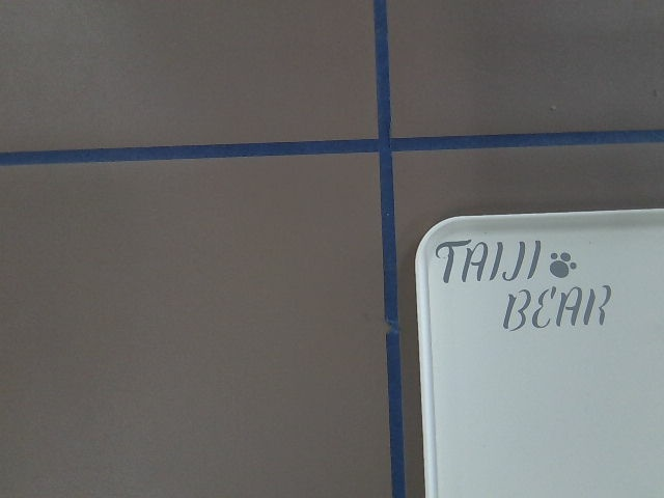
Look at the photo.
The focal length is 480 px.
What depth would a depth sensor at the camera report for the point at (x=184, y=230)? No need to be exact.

0.36 m

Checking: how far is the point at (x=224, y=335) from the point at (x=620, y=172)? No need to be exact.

0.32 m

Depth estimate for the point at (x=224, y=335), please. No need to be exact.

0.36 m

